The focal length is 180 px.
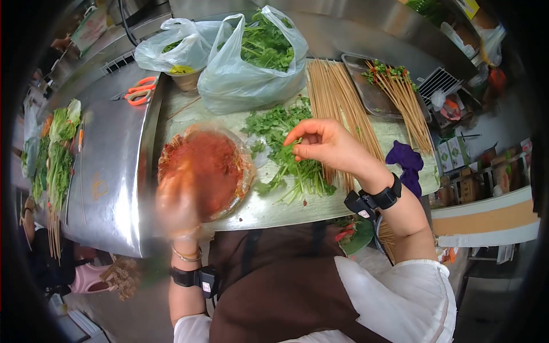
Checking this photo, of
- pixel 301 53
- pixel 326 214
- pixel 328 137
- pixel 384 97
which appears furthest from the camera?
pixel 384 97

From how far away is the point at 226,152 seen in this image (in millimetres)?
379

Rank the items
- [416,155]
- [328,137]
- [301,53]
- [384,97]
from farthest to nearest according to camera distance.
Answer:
[384,97]
[416,155]
[301,53]
[328,137]

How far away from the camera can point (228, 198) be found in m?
0.347

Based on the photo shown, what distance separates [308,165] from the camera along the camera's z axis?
0.414 m

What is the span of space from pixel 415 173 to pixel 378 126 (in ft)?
0.647

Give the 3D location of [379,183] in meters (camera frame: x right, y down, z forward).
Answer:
(0.152, 0.014, 0.230)

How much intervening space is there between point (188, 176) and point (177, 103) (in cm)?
34.0

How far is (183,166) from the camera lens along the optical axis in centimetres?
23.7

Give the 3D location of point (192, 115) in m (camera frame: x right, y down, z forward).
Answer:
(-0.245, -0.168, 0.439)

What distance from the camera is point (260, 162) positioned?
0.410 m

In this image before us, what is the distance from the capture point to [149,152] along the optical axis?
32.4 cm

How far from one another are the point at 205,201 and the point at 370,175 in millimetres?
292

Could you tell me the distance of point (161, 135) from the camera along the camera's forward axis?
411 mm

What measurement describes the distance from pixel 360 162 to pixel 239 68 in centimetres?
29.3

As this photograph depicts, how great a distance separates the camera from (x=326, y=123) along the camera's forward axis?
233 millimetres

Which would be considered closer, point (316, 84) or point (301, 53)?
point (301, 53)

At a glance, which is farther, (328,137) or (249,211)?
(249,211)

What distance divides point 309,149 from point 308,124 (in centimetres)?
3.7

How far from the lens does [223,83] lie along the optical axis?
32.9 centimetres

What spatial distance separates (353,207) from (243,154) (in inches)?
9.32

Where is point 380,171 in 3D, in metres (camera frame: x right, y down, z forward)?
(0.149, -0.002, 0.224)
